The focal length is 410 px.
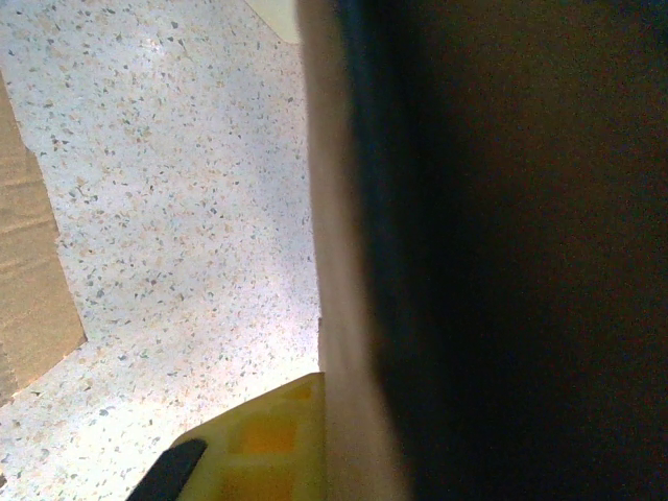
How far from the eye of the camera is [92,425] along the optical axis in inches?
7.51

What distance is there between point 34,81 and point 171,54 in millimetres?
76

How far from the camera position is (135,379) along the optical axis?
8.23 inches

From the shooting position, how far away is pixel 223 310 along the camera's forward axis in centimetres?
26.2

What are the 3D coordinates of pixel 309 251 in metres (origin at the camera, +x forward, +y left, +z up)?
(0.346, 0.021, -0.001)

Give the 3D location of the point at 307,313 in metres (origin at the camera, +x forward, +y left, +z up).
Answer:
(0.346, 0.023, -0.054)

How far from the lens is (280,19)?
282 mm

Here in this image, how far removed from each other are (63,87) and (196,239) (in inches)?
3.94

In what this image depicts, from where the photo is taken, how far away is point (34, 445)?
170mm

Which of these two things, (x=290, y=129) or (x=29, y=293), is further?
(x=290, y=129)

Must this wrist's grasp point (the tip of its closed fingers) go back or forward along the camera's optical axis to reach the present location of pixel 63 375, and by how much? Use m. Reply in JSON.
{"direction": "forward", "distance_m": 0.086}

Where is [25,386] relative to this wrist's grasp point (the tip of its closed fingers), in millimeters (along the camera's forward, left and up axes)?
(62, 120, -18)

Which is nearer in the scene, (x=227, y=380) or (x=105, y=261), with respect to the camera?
(x=105, y=261)

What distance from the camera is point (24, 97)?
16.3cm

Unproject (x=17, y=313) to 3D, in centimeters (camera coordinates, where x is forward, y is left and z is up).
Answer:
(15.5, 12.2, -2.5)

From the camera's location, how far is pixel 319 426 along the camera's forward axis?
0.068 metres

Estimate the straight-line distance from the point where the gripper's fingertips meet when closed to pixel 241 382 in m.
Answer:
0.205

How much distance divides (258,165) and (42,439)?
19.6 centimetres

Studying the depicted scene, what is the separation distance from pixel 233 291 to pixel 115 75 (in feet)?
0.460

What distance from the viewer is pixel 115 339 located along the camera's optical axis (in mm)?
200

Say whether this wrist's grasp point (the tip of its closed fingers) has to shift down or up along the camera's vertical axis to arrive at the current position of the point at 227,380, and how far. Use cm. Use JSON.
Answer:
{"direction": "down", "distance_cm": 5.1}

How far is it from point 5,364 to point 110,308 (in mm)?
52

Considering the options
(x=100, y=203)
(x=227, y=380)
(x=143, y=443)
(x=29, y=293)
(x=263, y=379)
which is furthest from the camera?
(x=263, y=379)

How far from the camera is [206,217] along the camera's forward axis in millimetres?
247

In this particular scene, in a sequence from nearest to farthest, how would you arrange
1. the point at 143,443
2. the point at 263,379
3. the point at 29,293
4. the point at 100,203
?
the point at 29,293, the point at 100,203, the point at 143,443, the point at 263,379
